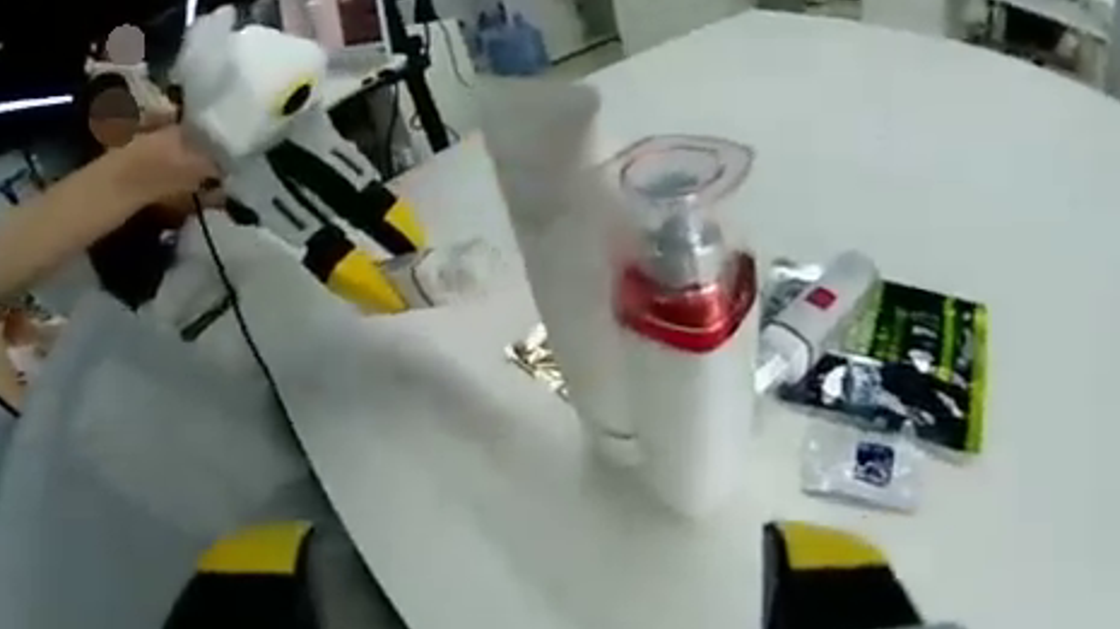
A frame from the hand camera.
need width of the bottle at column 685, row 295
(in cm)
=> 4.1 centimeters.
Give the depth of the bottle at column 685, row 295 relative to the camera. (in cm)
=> 13.5 centimeters.
